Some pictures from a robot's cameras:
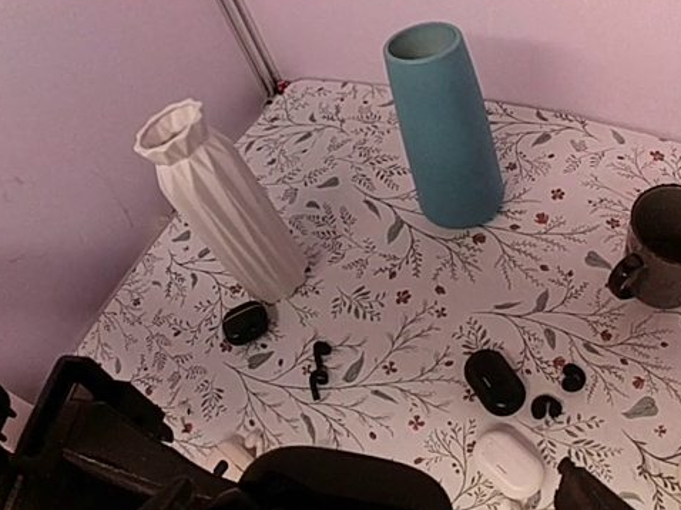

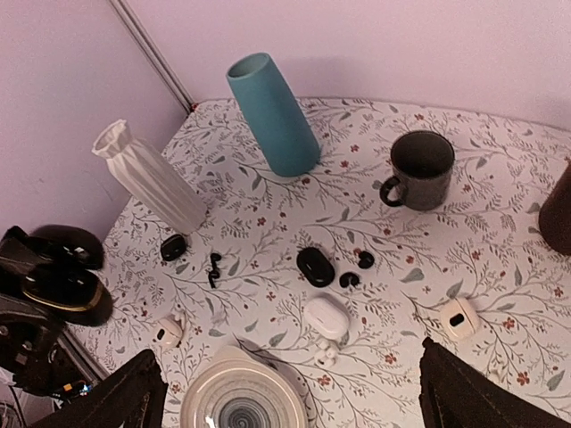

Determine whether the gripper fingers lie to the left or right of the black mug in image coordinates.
Left.
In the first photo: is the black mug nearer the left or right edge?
Right.
